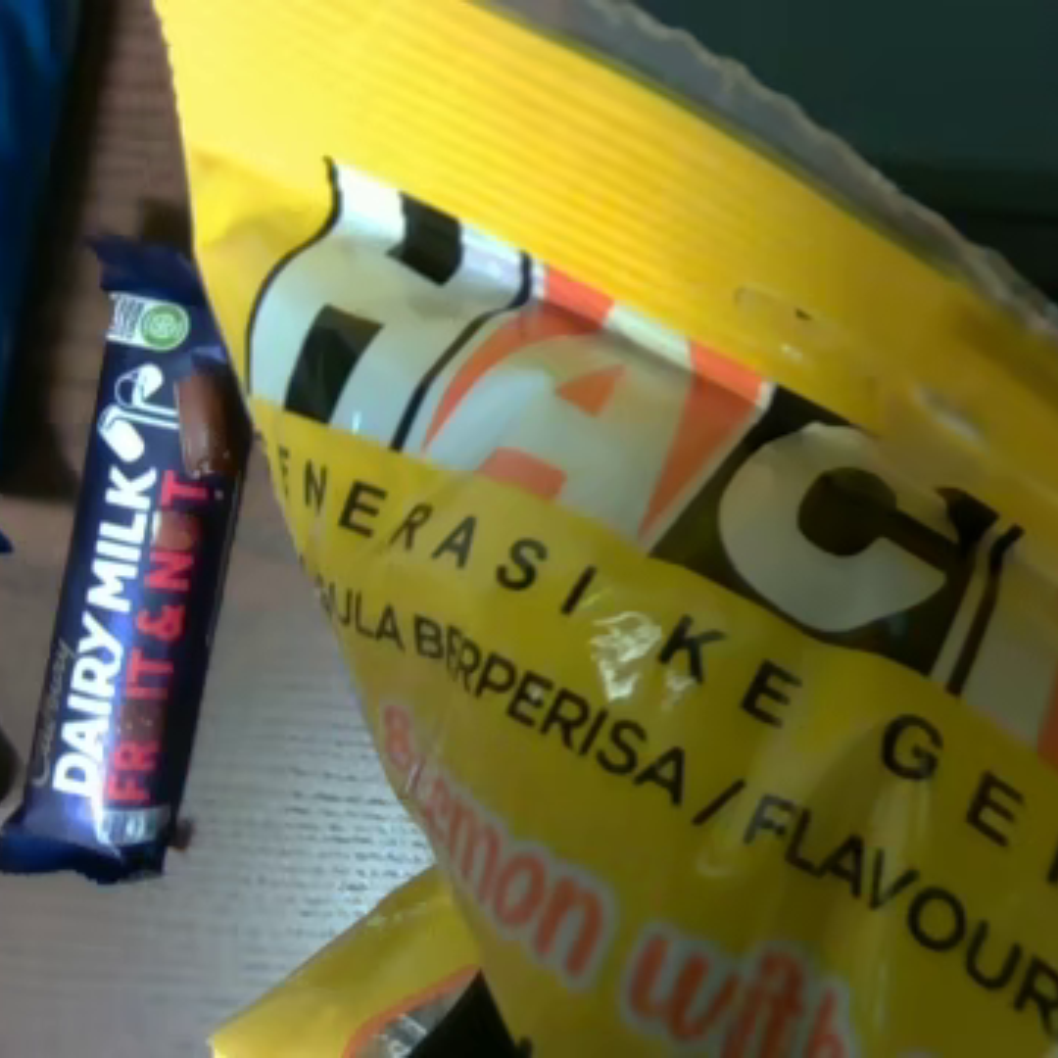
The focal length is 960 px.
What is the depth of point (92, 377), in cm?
21.8
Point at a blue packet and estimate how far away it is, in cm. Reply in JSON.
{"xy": [168, 451], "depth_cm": 20.2}
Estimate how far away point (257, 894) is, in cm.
22.3
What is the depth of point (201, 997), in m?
0.225
